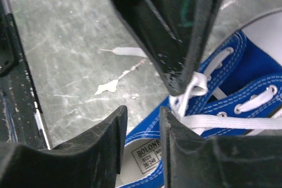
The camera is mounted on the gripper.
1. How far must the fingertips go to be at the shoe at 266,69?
11.1 cm
